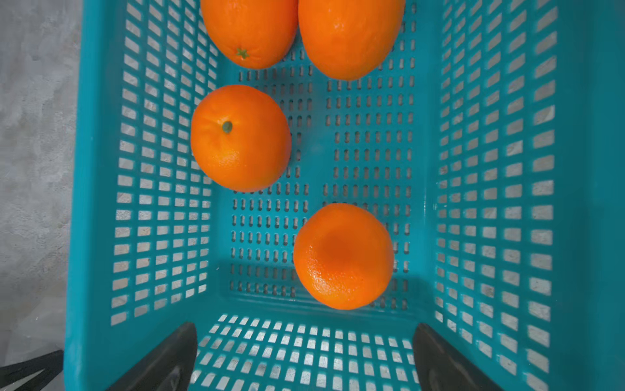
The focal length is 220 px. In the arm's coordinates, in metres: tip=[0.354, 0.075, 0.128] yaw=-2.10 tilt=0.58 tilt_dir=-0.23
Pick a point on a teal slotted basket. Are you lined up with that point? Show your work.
Teal slotted basket: pixel (94, 203)
Where the gripper would land: (319, 293)
Error right in the image ~ -0.129 m
Error up in the image ~ 0.054 m
Image right, in the arm's axes = (cos(yaw), sin(yaw)) = (cos(-2.10), sin(-2.10)) = (-0.505, -0.863)
Image up, in the arm's axes = (-sin(yaw), cos(yaw)) = (0.863, -0.505)
Move = error right * image right + error up * image up = -0.129 * (-0.505, -0.863) + 0.054 * (0.863, -0.505) = (0.112, 0.084) m
Target = tip + move = (0.354, 0.075) + (0.112, 0.084) = (0.466, 0.159) m
Distance to move = sqrt(0.112**2 + 0.084**2) = 0.140 m
Lined up (within 0.02 m)? 0.140 >= 0.02, so no
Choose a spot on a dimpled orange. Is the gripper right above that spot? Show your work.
Dimpled orange: pixel (343, 255)
Where the gripper would land: (319, 293)
Error right in the image ~ 0.016 m
Error up in the image ~ 0.024 m
Image right, in the arm's axes = (cos(yaw), sin(yaw)) = (cos(-2.10), sin(-2.10)) = (-0.505, -0.863)
Image up, in the arm's axes = (-sin(yaw), cos(yaw)) = (0.863, -0.505)
Move = error right * image right + error up * image up = 0.016 * (-0.505, -0.863) + 0.024 * (0.863, -0.505) = (0.013, -0.026) m
Target = tip + move = (0.354, 0.075) + (0.013, -0.026) = (0.367, 0.049) m
Distance to move = sqrt(0.013**2 + (-0.026)**2) = 0.029 m
Lined up (within 0.02 m)? 0.029 >= 0.02, so no
